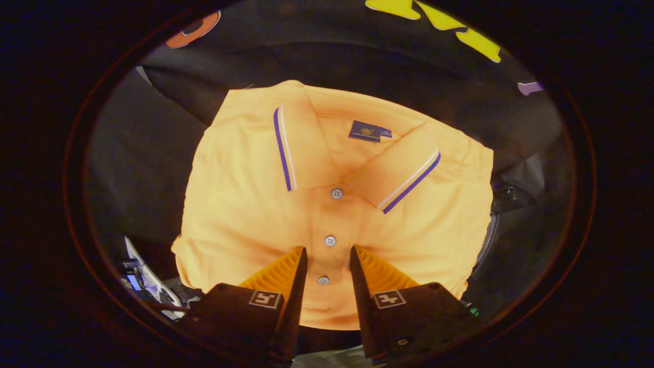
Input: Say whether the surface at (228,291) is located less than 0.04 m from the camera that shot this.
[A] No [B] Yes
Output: [A]
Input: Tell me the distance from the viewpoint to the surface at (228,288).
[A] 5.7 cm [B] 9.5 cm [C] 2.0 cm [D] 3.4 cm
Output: [A]
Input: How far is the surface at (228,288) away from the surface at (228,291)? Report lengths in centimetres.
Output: 0.2 cm
